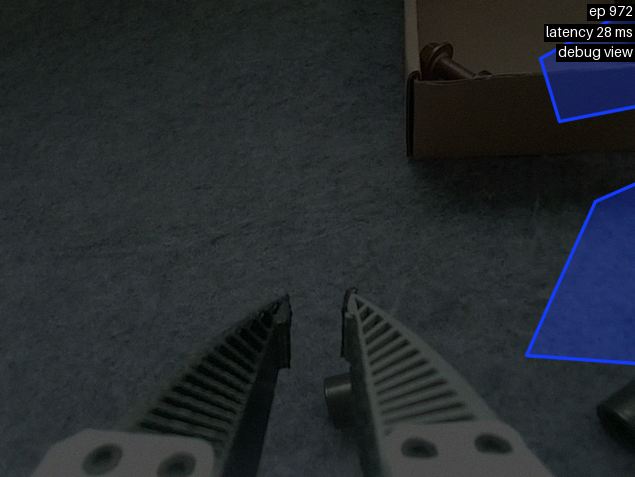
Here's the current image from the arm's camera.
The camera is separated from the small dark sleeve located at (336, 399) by 154 millimetres.
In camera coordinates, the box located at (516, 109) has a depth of 183 millimetres.
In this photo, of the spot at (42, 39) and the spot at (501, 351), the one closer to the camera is the spot at (501, 351).
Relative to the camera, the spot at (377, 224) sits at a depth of 203 millimetres.
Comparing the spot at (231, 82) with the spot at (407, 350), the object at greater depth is the spot at (231, 82).
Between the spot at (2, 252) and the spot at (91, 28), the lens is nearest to the spot at (2, 252).
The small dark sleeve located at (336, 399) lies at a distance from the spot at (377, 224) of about 82 millimetres.
